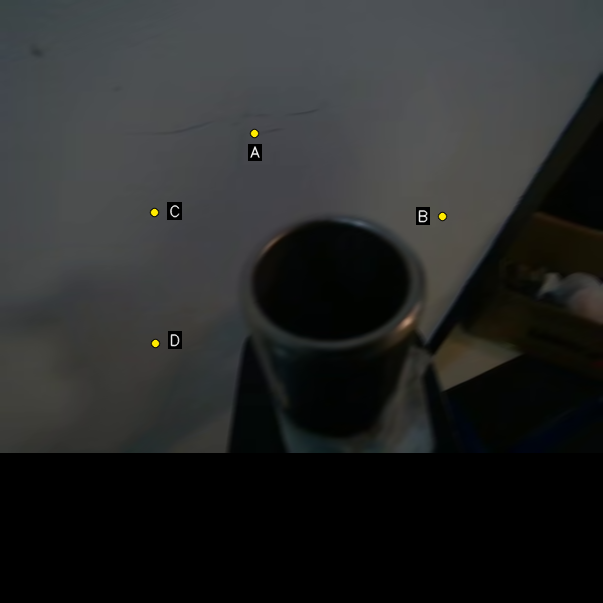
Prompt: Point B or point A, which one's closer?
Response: Point A

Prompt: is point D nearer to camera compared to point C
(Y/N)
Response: N

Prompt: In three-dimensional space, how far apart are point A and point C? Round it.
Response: 6 cm

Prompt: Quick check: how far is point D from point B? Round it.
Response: 24 cm

